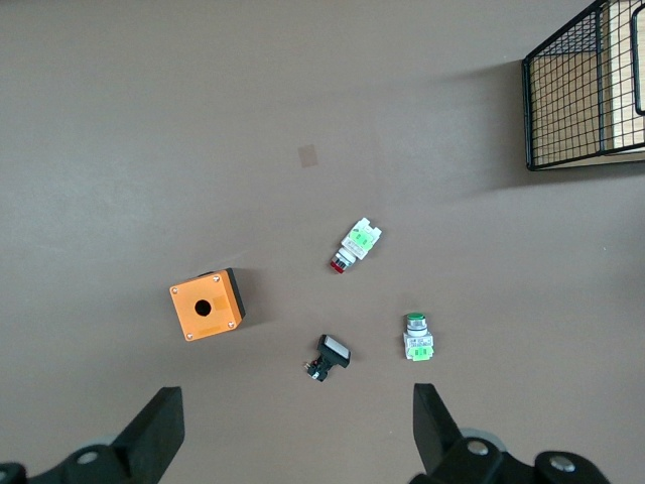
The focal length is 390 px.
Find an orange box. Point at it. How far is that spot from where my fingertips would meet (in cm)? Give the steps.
Where the fingertips would meet: pixel (301, 394), depth ≈ 16.4 cm
Orange box: pixel (207, 301), depth ≈ 52.0 cm
Forward = object depth − fingertip depth = 52.0 − 16.4 = 35.6 cm
Right of the fingertips ≈ -14.8 cm
Down from the fingertips ≈ 1.2 cm
Distance = √(forward² + right² + down²) = √(35.6² + (-14.8)² + 1.2²) = 38.6 cm
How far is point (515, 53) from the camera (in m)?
0.544
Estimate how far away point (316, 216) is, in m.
0.565
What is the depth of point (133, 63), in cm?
54.4
